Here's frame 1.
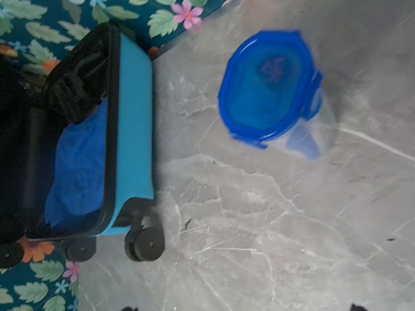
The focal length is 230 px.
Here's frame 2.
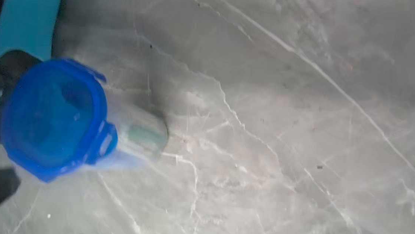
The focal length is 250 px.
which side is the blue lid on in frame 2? left
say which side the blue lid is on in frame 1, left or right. right
